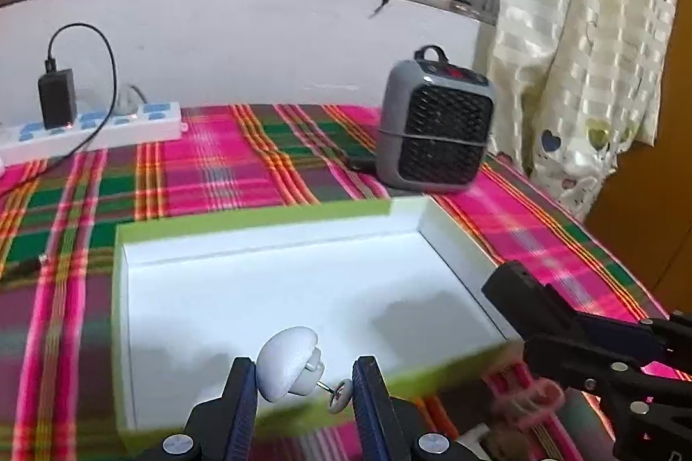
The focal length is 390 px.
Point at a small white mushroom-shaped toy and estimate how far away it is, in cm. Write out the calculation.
Position in the image: (288, 362)
Opposite edges: (301, 395), (313, 329)
Size in the image = √((313 - 301)² + (395 - 329)²) = 67 px
Real size ≈ 2.1 cm
Depth = focal length × real size / size in the image = 390 × 2.1 / 67 = 12.2 cm
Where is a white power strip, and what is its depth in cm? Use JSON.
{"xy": [144, 128], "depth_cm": 39.9}
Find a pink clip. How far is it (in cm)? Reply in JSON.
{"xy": [521, 400], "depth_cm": 19.1}
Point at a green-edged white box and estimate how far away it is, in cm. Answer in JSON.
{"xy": [240, 295], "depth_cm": 24.8}
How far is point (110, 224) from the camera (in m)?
0.289
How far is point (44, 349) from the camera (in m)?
0.194
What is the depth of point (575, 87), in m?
0.595
